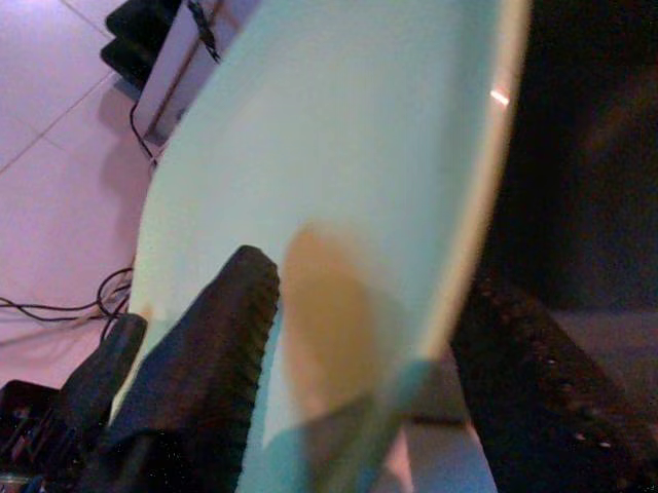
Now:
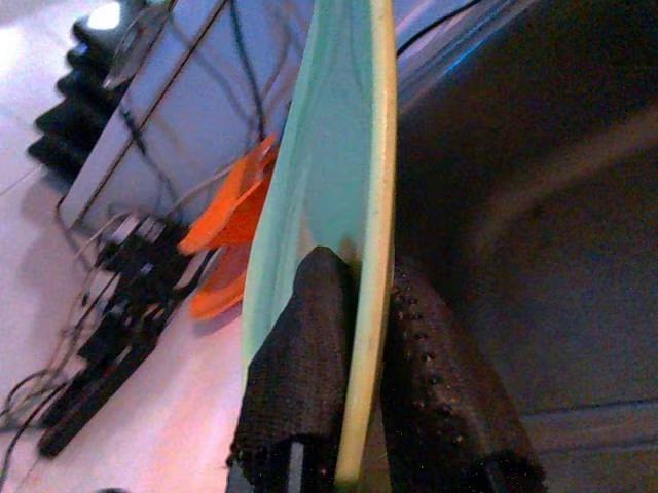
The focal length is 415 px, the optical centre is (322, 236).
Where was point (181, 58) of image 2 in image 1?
out of view
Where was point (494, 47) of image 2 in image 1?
out of view
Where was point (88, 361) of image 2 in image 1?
hidden
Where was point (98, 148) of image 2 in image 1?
[166, 47]
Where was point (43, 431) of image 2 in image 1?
hidden
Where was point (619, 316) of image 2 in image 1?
out of view
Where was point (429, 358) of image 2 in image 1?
on the gripper
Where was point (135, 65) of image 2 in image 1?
out of view
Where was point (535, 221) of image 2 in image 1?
out of view
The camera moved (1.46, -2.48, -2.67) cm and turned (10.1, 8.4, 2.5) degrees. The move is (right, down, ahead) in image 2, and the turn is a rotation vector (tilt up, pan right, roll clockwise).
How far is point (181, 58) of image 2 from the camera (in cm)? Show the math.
In image 1: out of view, so can't triangulate
Depth by eye ~ 51.9 cm
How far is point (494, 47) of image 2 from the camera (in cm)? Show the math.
In image 1: out of view, so can't triangulate
Depth by eye ~ 36.0 cm
